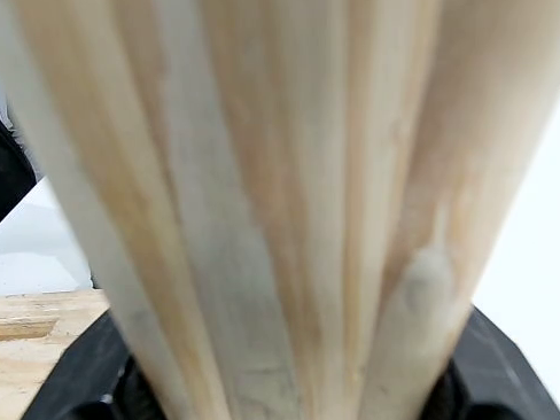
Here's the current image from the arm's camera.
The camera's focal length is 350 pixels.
- Guess how far point (389, 65) is from the lens.
- 3.5 cm
- In this picture, how far from the camera is point (528, 31)?
- 3.4 cm
- From point (64, 96), how far is point (323, 4)?
- 2.7 cm
- Point (70, 301) or point (323, 4), which one's closer?
- point (323, 4)
- Quick check: how far is point (348, 119) from point (92, 348)?
- 5.9 cm
